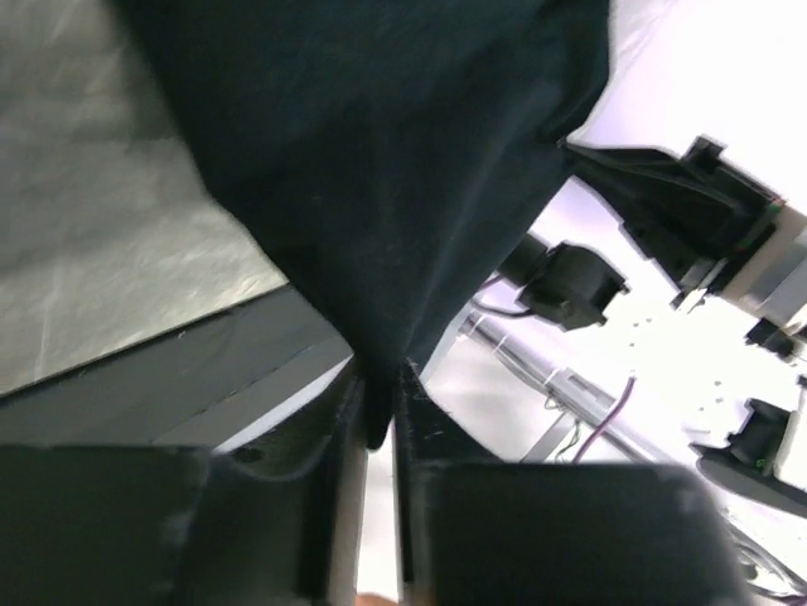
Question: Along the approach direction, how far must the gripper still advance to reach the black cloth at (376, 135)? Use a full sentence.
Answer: The along-axis distance from the fingertips to the black cloth at (376, 135) works out to 100 mm.

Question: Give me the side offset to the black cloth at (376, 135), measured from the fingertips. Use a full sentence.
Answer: In the left-right direction, the black cloth at (376, 135) is displaced from the claw by 6 mm to the left.

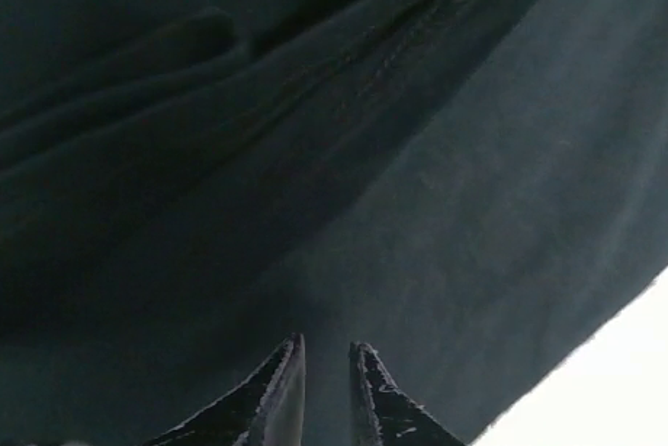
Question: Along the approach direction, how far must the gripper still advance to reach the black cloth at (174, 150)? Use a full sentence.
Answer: The along-axis distance from the fingertips to the black cloth at (174, 150) works out to 25 mm.

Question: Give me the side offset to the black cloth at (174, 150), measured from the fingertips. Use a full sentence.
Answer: In the left-right direction, the black cloth at (174, 150) is displaced from the claw by 35 mm to the left.

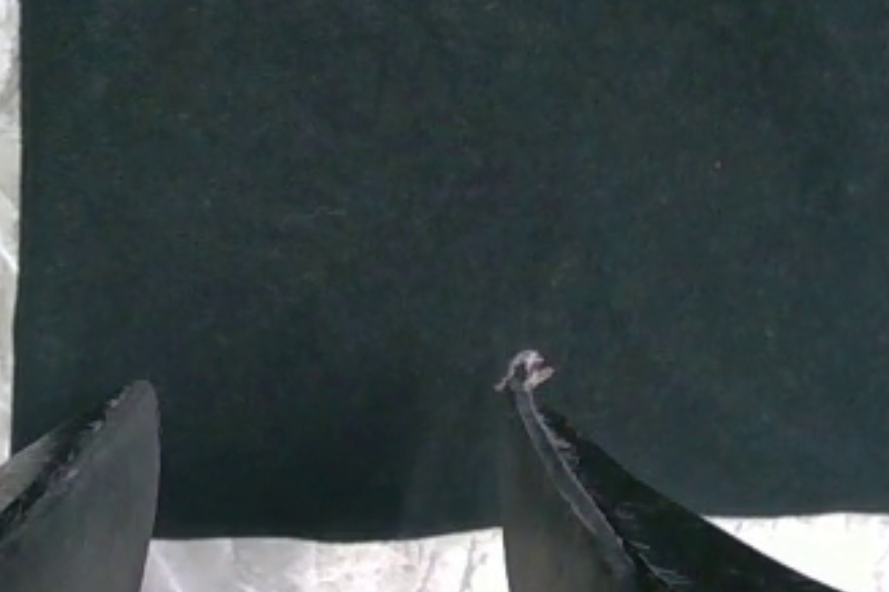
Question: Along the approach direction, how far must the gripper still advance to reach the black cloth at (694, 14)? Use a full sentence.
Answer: The along-axis distance from the fingertips to the black cloth at (694, 14) works out to 77 mm.

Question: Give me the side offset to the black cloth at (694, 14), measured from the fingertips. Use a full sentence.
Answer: In the left-right direction, the black cloth at (694, 14) is displaced from the claw by 64 mm to the right.

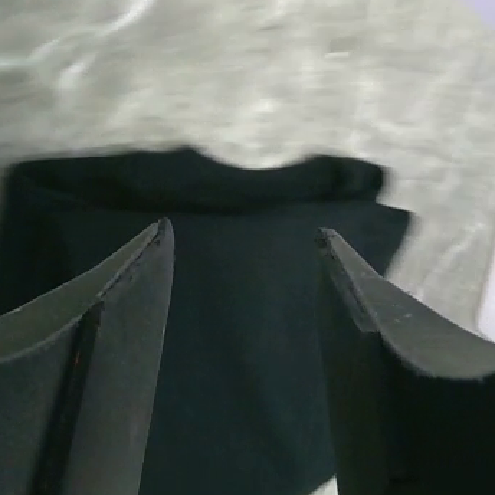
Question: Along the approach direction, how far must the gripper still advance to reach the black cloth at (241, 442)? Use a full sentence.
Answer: The along-axis distance from the fingertips to the black cloth at (241, 442) works out to 8 mm.

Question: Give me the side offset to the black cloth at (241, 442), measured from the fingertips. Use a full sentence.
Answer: In the left-right direction, the black cloth at (241, 442) is displaced from the claw by 9 mm to the left.

